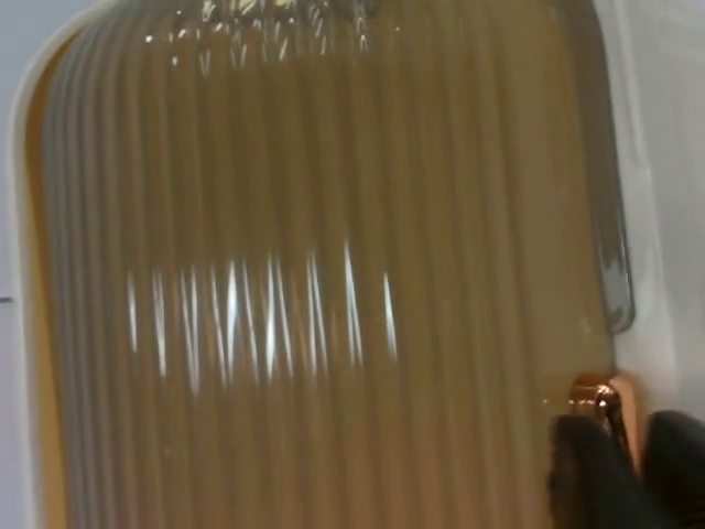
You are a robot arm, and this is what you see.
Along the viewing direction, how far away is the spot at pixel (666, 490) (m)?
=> Depth: 0.114 m.
